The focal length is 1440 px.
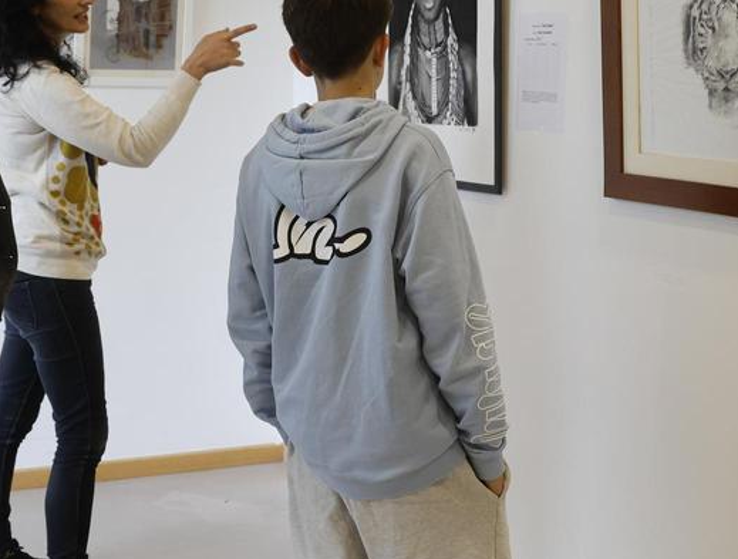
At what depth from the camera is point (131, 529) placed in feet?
14.4

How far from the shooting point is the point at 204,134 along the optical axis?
4.96m

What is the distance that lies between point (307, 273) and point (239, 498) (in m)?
2.57

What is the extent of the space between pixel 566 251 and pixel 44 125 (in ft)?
4.21

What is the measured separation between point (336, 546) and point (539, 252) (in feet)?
4.74

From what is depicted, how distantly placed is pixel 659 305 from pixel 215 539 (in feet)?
5.59

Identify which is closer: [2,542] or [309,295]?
[309,295]

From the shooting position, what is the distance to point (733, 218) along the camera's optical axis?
2.98 metres

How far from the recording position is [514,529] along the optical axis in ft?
12.7

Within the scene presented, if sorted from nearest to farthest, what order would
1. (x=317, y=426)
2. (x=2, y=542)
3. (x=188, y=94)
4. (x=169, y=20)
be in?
(x=317, y=426) < (x=188, y=94) < (x=2, y=542) < (x=169, y=20)

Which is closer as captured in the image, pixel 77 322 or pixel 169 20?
pixel 77 322

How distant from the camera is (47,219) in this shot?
3.30 m

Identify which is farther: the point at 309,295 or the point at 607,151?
the point at 607,151

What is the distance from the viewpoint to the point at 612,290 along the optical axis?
3385 millimetres

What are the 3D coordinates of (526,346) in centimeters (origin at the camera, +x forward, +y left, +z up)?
(374, -40, -17)

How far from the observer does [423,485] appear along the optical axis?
228cm

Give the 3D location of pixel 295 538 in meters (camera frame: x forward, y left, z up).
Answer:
(2.48, 0.13, -0.45)

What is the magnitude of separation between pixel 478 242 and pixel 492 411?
1690 mm

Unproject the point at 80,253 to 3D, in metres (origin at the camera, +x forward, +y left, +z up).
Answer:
(3.33, 0.67, 0.06)

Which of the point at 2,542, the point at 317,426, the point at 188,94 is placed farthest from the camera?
the point at 2,542

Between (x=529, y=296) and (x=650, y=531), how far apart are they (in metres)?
0.71

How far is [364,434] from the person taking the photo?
2252mm

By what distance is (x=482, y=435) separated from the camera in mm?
2278
